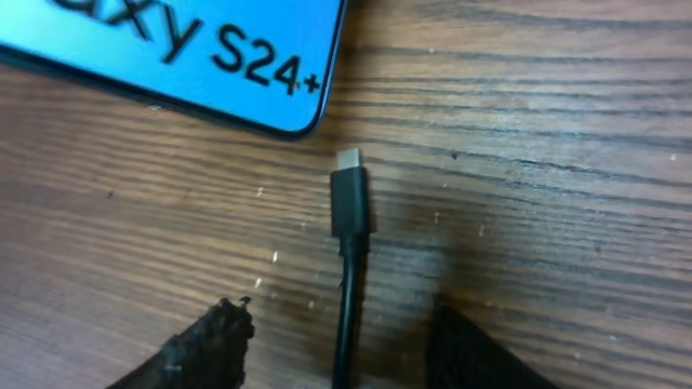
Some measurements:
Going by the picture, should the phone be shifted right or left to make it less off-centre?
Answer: right
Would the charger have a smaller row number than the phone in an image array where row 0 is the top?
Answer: no
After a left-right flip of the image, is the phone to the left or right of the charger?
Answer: right
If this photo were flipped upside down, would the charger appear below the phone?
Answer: no
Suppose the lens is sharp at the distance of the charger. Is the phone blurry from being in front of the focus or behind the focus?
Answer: in front of the focus
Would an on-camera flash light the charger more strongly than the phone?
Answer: no
